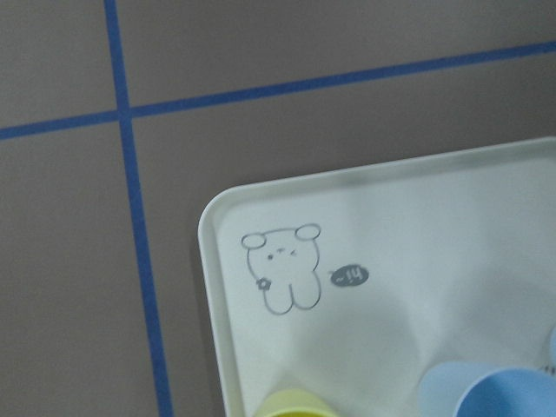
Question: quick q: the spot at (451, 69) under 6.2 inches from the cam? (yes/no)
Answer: no

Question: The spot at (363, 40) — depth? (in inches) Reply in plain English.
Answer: About 13.3 inches from the camera.

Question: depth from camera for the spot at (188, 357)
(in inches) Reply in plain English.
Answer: The camera is 11.5 inches from the spot at (188, 357).

